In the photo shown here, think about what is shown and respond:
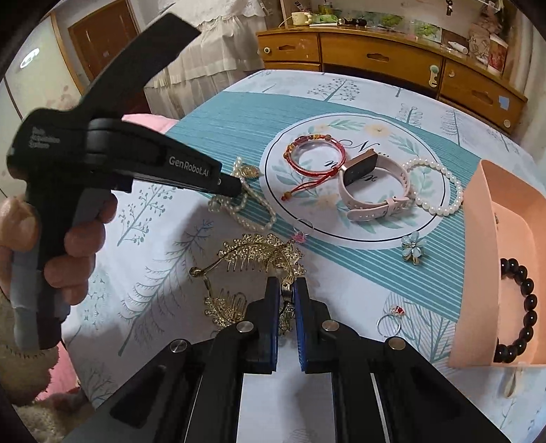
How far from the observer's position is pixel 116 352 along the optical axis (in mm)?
162

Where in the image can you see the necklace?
[256, 216]

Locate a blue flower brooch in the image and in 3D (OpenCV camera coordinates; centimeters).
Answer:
(412, 249), at (12.8, 2.4, 16.7)

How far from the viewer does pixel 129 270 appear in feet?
0.722

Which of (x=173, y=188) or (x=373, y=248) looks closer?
(x=373, y=248)

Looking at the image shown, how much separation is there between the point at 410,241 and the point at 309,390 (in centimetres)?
15.7

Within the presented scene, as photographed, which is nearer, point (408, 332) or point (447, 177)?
point (408, 332)

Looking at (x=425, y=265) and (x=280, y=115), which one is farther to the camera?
(x=280, y=115)

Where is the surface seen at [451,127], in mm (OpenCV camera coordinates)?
(313, -175, 259)

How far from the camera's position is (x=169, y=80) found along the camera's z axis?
4.807 ft

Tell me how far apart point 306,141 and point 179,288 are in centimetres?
23.4

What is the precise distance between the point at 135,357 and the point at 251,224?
19.3 cm

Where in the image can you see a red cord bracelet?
(316,154)

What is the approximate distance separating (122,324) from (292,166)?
10.75 inches

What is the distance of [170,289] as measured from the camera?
197 mm

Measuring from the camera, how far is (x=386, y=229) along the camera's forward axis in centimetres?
18.6

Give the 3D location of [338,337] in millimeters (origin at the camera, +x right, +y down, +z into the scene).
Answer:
(24, 43, 70)

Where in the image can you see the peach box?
[486, 216]

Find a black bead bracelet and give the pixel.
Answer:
(521, 307)

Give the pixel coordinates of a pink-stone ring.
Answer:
[300,232]

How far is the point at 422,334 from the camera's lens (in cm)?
12.7

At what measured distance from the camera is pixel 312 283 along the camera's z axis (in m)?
0.173

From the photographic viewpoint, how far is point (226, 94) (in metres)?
0.459
